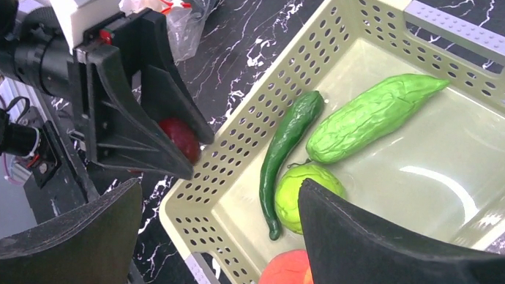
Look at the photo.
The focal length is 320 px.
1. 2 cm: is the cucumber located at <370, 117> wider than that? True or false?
true
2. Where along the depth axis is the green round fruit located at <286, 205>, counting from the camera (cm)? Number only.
27.9
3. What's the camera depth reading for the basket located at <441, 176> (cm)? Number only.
27.6
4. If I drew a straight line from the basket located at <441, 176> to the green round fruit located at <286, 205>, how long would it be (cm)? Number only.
13.9
